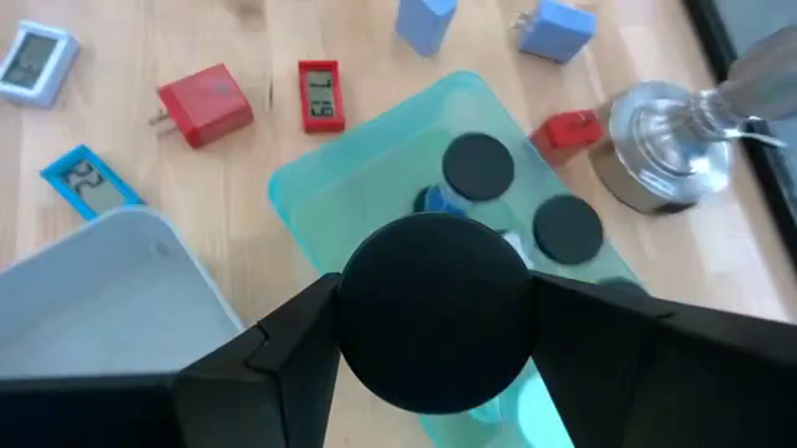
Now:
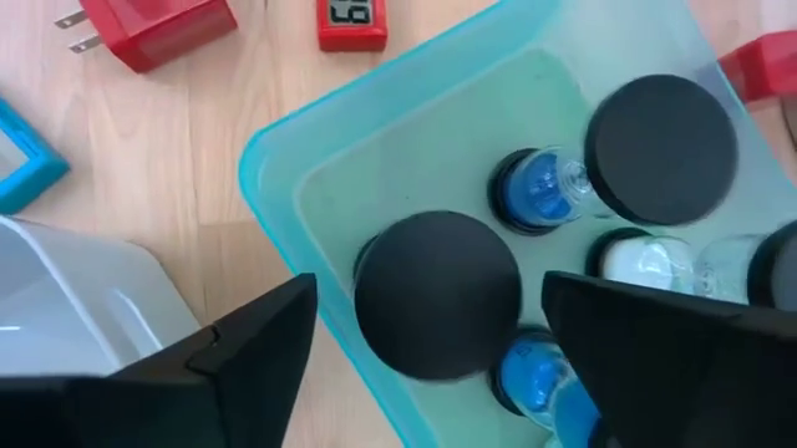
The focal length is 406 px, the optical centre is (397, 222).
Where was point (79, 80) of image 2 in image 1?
[155, 156]
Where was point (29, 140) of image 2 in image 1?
[128, 190]
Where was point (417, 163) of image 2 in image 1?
[368, 197]
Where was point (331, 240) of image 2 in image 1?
[315, 246]
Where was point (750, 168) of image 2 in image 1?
[578, 192]
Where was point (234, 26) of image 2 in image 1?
[252, 121]
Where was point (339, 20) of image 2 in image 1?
[316, 115]
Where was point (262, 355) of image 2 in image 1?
on the gripper
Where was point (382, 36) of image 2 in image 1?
[342, 123]
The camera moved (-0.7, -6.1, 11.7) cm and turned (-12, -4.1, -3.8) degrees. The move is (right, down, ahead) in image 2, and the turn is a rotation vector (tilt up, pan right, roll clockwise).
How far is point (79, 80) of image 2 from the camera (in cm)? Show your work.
Match in image 1: (155, 156)
Lens distortion: small
Without the rotation = (155, 156) rotated by (12, 4.1, 3.8) degrees = (187, 53)
Shift in x = 187 - 79 = 108 px
Pixels from centre = 187 - 397 = -210 px
Depth = (focal length · move right - pixels from centre · move ahead) / shift = (406 · (-0.7) - (-210) · 11.7) / 108 = (-284.2 - (-2457)) / 108 = 2172.8 / 108 = 20.1 cm
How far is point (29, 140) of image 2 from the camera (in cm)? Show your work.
Match in image 1: (128, 190)
Lens distortion: small
Without the rotation = (128, 190) rotated by (12, 4.1, 3.8) degrees = (163, 88)
Shift in x = 163 - 29 = 134 px
Pixels from centre = 163 - 397 = -234 px
Depth = (focal length · move right - pixels from centre · move ahead) / shift = (406 · (-0.7) - (-234) · 11.7) / 134 = (-284.2 - (-2737.8)) / 134 = 2453.6 / 134 = 18.3 cm
